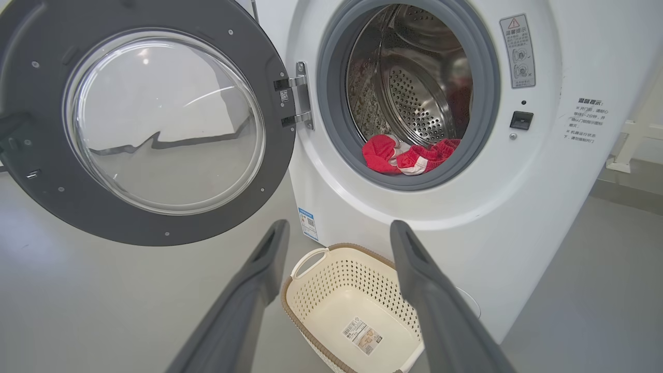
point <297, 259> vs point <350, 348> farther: point <297, 259>
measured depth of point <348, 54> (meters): 0.48
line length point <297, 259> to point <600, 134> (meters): 0.65
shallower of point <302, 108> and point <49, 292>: point <302, 108>
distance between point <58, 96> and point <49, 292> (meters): 0.72
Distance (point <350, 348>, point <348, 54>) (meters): 0.57
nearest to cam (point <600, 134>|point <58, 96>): point <600, 134>
